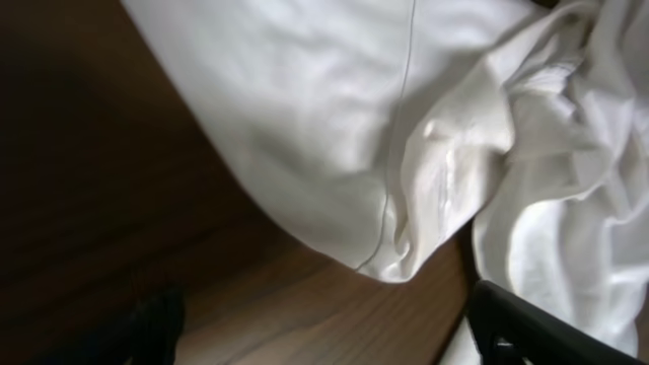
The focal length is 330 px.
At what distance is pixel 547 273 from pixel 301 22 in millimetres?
189

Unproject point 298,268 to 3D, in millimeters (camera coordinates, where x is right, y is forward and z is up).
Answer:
(-12, 137, -35)

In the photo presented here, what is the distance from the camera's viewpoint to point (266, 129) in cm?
14.0

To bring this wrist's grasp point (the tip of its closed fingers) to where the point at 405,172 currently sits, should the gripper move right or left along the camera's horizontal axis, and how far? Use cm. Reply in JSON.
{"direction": "right", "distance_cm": 4.0}

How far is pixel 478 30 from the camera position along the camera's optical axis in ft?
0.682

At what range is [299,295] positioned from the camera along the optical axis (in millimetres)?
135

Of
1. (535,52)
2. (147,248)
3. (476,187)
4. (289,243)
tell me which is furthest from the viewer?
(535,52)

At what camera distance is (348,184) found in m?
0.152

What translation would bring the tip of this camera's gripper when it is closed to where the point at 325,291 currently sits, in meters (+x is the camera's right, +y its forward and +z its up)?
(0.000, 0.045, -0.013)

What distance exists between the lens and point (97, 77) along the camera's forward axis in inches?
4.56

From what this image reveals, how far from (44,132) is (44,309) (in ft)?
0.184

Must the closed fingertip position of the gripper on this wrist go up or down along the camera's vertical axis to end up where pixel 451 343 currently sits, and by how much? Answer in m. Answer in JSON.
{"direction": "down", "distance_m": 0.048}

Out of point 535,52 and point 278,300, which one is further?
point 535,52

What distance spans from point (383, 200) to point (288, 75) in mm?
73

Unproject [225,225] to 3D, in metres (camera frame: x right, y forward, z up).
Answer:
(-0.039, 0.127, -0.016)

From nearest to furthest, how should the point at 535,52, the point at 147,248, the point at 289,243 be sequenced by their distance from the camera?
1. the point at 147,248
2. the point at 289,243
3. the point at 535,52

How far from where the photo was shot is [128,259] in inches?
4.37

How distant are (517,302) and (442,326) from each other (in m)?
0.099

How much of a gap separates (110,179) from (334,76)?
104 mm

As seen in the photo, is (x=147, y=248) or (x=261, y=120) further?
(x=261, y=120)

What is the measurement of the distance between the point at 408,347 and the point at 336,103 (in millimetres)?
120

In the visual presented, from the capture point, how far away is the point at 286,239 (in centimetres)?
13.6

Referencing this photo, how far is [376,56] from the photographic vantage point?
172mm

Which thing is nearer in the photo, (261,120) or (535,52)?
(261,120)

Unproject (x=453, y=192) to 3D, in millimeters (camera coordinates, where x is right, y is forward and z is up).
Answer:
(66, 171, -5)

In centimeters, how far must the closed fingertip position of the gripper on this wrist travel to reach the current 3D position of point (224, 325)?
4.9

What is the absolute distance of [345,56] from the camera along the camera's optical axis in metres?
0.163
